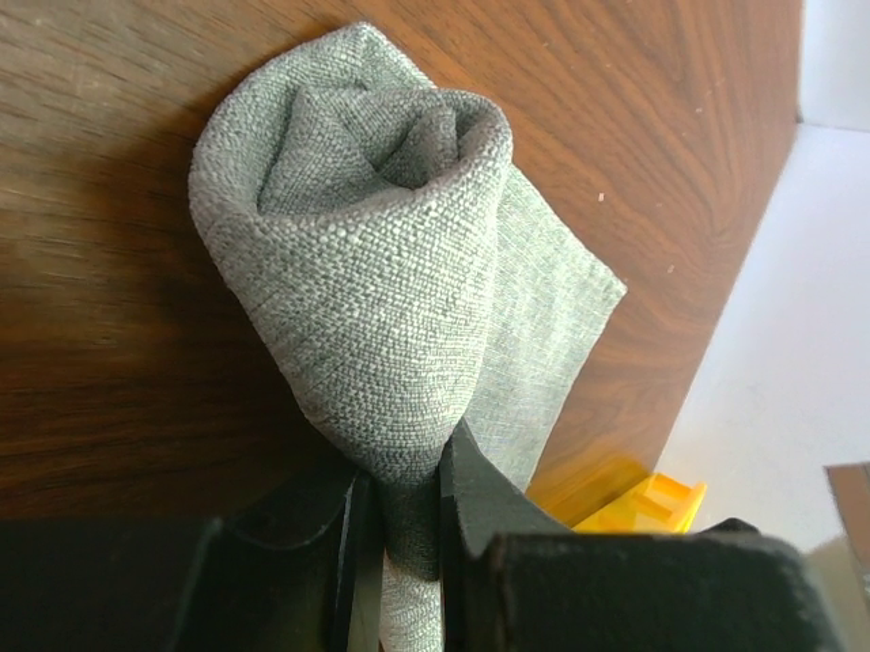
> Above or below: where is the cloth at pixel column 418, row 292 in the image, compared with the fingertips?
Above.
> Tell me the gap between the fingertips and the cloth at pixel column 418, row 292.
2.7 inches.
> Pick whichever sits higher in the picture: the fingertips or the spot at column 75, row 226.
The spot at column 75, row 226.
